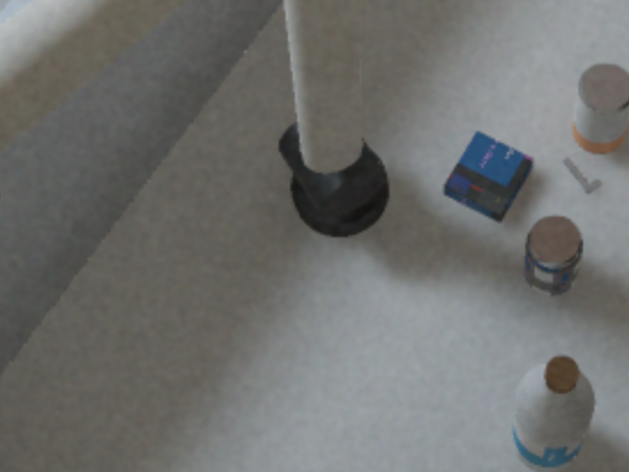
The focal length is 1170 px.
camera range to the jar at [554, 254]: 1.2 m
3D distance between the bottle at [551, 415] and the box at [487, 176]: 0.4 m
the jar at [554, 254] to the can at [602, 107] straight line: 0.2 m
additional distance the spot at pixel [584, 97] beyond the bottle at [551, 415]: 0.2 m
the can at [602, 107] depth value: 1.3 m
